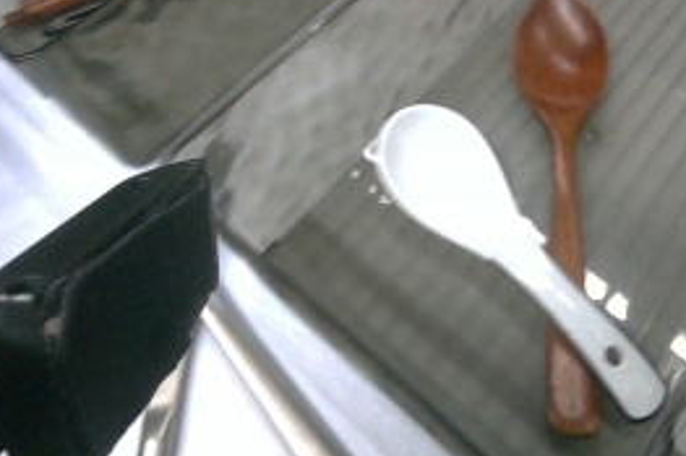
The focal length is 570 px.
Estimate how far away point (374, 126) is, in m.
0.245
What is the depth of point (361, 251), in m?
0.222
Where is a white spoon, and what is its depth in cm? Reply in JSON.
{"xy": [439, 170], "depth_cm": 21.8}
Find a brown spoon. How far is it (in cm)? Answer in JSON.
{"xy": [559, 40], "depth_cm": 24.0}
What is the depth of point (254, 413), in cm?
19.3
